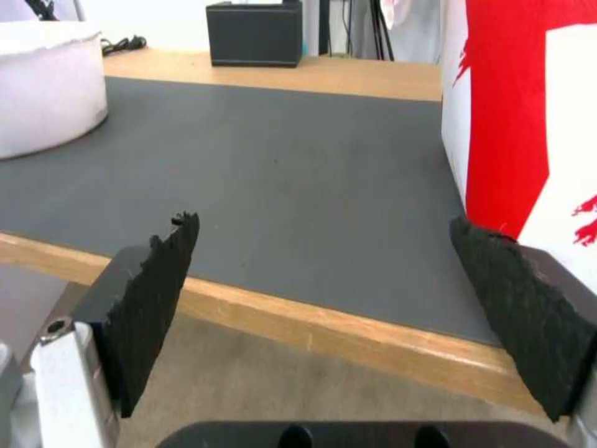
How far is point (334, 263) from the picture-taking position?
246 millimetres

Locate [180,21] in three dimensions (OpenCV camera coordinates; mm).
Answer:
(-337, -427, 857)

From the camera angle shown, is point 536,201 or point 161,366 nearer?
point 536,201

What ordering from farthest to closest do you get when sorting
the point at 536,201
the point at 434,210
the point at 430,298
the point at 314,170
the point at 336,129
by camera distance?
the point at 336,129
the point at 314,170
the point at 434,210
the point at 430,298
the point at 536,201

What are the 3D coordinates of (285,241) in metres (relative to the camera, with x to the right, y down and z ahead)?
(-0.012, 0.013, 0.267)

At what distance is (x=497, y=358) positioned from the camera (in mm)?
180

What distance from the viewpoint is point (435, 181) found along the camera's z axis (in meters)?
0.329

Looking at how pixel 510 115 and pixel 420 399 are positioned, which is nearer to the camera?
pixel 510 115

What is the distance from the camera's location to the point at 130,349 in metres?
0.078

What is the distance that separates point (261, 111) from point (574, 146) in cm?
42.3

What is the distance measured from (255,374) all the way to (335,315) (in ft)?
2.977

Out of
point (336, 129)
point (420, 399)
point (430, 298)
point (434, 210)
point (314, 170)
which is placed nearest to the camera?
point (430, 298)

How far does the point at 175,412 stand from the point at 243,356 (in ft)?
0.810

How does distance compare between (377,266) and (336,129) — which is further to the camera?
(336,129)

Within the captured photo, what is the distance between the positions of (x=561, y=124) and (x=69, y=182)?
429 mm

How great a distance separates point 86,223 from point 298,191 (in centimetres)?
21.0

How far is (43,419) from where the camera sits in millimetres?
56

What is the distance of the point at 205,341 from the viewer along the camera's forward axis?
1126 mm

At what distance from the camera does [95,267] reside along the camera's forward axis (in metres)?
0.256

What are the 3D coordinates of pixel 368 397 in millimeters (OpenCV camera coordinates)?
(225, 424, 978)

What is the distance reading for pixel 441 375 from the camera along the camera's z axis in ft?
0.617

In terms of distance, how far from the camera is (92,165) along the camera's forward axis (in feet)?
1.215

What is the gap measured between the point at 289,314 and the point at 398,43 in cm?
285.3
